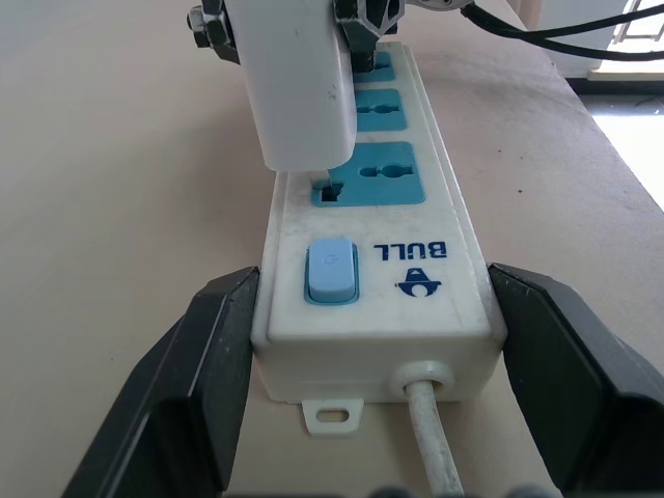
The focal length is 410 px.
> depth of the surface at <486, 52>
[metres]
0.250
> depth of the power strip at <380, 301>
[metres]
0.094
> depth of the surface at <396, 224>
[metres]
0.112
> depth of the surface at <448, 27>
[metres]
0.276
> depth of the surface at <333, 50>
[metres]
0.087
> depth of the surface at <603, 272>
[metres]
0.137
